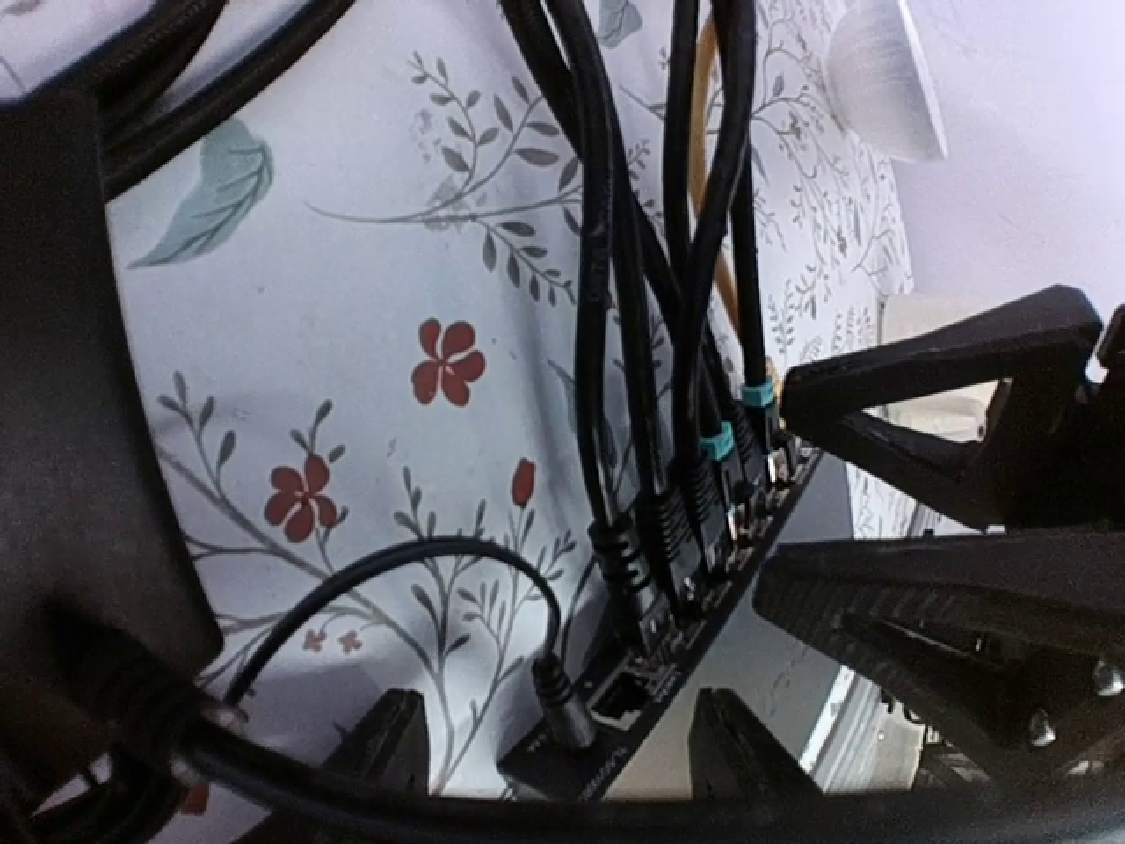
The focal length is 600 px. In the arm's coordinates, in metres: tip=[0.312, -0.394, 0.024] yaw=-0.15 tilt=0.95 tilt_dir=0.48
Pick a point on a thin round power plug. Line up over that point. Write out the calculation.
Thin round power plug: pixel (559, 695)
Where the gripper would land: (478, 685)
Offset right in the picture ≈ 0.006 m
Offset up in the picture ≈ 0.001 m
Picture right, in the arm's axes = (cos(yaw), sin(yaw)) = (cos(-0.15), sin(-0.15)) = (0.989, -0.149)
Picture up, in the arm's axes = (-sin(yaw), cos(yaw)) = (0.149, 0.989)
Move = offset right × picture right + offset up × picture up = 0.006 × (0.989, -0.149) + 0.001 × (0.149, 0.989) = (0.006, 0.000) m
New position = tip + move = (0.312, -0.394) + (0.006, 0.000) = (0.318, -0.394) m
Length of the move = √(0.006² + 0.000²) = 0.006 m
Already lined up (within 0.02 m)? 0.006 < 0.02, so yes
